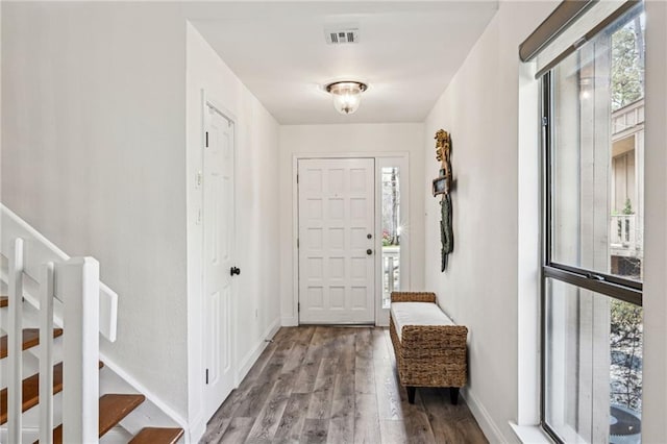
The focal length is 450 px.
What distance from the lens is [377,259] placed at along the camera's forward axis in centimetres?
529

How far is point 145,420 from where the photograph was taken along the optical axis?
8.16ft

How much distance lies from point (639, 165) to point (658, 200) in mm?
267

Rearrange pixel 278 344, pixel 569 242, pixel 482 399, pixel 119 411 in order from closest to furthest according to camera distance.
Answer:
1. pixel 569 242
2. pixel 119 411
3. pixel 482 399
4. pixel 278 344

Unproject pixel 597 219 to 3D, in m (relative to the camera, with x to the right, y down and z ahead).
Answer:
(0.96, -0.01, 1.64)

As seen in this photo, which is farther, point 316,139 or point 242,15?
point 316,139

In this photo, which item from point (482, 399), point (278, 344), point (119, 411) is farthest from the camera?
point (278, 344)

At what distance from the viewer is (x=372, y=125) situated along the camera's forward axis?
17.2ft

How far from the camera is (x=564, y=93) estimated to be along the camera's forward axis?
1900 mm

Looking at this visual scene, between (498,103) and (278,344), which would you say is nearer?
(498,103)

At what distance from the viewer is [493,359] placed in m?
2.51

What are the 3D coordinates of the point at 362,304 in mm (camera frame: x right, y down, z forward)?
(339, 981, 5340)

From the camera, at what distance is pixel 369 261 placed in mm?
5305

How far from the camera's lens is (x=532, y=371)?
211 cm

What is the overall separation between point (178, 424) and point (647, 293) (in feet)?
7.52

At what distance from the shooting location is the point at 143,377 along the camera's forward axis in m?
2.50

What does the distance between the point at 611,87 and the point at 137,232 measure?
2319 mm

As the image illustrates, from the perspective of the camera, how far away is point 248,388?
3361mm

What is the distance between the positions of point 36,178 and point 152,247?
779mm

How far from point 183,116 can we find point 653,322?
2.27 meters

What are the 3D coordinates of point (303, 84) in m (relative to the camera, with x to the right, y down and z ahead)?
(-0.24, -1.13, 3.71)

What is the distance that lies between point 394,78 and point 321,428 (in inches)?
102

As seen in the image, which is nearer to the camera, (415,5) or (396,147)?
(415,5)
